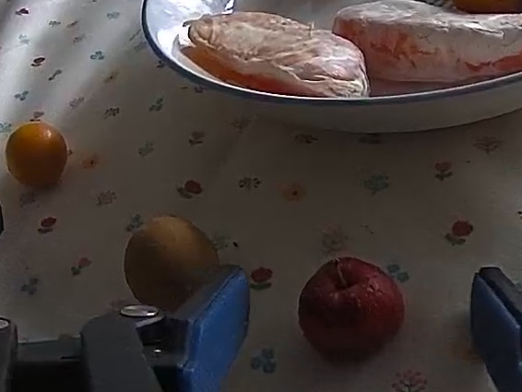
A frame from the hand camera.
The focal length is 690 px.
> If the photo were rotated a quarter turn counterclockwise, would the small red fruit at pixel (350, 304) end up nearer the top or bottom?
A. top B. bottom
A. top
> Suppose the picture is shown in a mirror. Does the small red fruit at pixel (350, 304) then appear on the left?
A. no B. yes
B. yes
